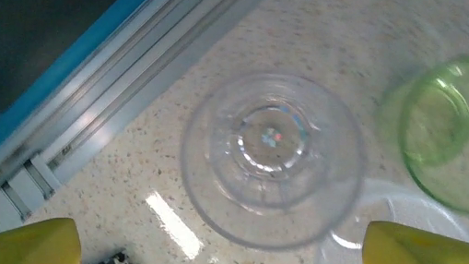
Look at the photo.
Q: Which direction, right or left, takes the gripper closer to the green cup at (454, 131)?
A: right
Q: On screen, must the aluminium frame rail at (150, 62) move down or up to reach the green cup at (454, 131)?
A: down
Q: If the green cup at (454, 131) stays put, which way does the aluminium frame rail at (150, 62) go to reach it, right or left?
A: right
